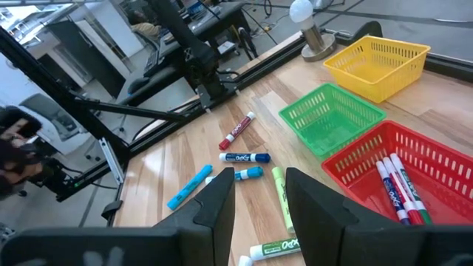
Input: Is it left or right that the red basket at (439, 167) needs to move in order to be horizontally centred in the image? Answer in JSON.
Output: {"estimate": "left"}
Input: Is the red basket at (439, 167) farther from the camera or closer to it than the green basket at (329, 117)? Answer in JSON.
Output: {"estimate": "closer"}
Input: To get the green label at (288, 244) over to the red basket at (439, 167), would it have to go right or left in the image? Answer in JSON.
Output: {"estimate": "right"}
